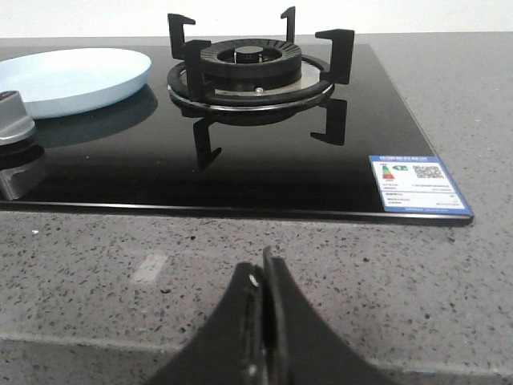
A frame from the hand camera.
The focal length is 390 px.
fingertip-to-label @ [417, 183] lateral offset: 9.6 cm right
the label @ [417, 183] depth along approach from fingertips: 13.0 cm
